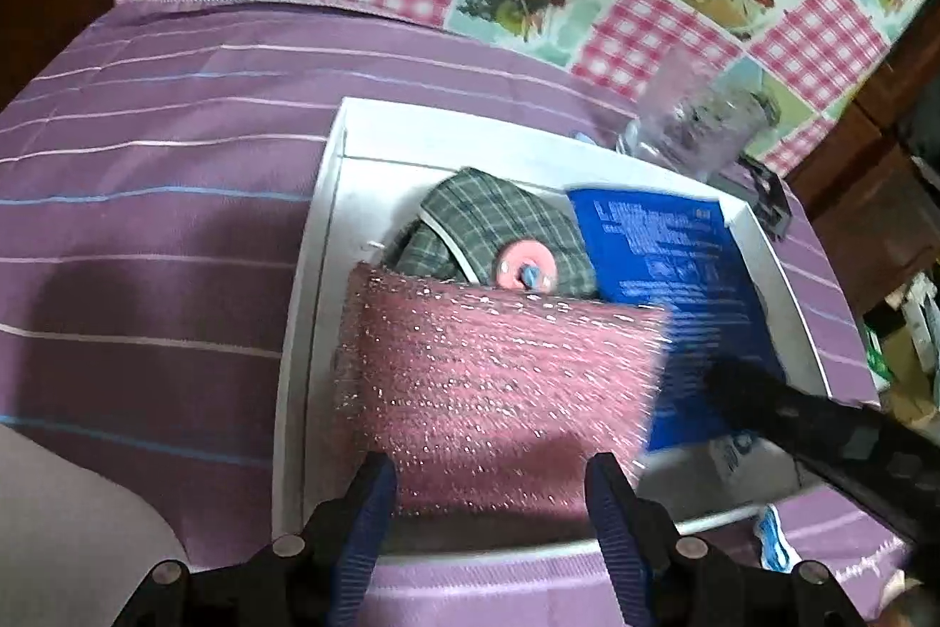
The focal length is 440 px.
The width of the pink glittery sponge is 0.068 metres.
Of the pair the plaid cloth seen at (484, 211) and the white tray, the one farther out is the white tray.
